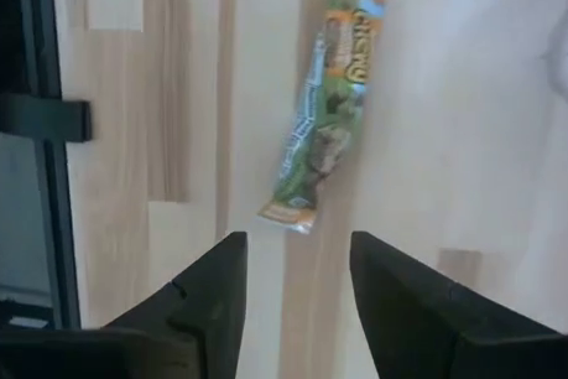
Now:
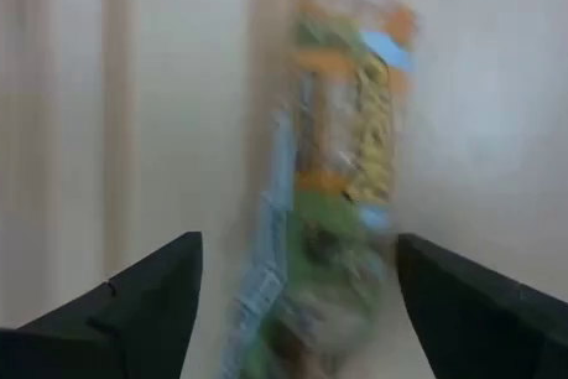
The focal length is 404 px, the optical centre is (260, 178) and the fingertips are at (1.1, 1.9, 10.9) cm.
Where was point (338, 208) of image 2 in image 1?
[342, 83]
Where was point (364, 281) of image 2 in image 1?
[353, 117]
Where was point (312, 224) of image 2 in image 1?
[329, 91]
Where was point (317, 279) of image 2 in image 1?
[330, 120]
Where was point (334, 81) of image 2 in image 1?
[344, 23]
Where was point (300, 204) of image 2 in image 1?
[324, 82]
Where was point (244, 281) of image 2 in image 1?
[292, 124]
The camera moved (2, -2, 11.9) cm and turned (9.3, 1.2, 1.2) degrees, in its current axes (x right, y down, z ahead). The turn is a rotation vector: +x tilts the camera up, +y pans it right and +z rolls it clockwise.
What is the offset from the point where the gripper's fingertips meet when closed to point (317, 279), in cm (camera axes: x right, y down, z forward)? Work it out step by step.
In image 1: (330, 120)
Lens distortion: small
Corrected for the turn = (330, 120) rotated by (-9.3, -1.2, -1.2) degrees = (320, 185)
Parallax in y = 185 - 279 = -94 px
Pixels from centre = 185 - 178 = 7 px
Depth = (focal length × move down - pixels from centre × move ahead) / parallax = (404 × (-2) - 7 × 11.9) / (-94) = (-808 - 83.3) / (-94) = -891.3 / (-94) = 9.5 cm
Right of the camera = (x - centre x) × depth / focal length = (317 - 260) × 9.5 / 404 = 1.3 cm
Down from the camera = (y - centre y) × depth / focal length = (279 - 178) × 9.5 / 404 = 2.4 cm
From the fingertips = (right, down, depth) - fingertips = (1.3, 2.4, 9.5) - (1.1, 1.9, 10.9) = (0.2, 0.5, -1.4) cm
Would the fingertips close on that exact spot? yes
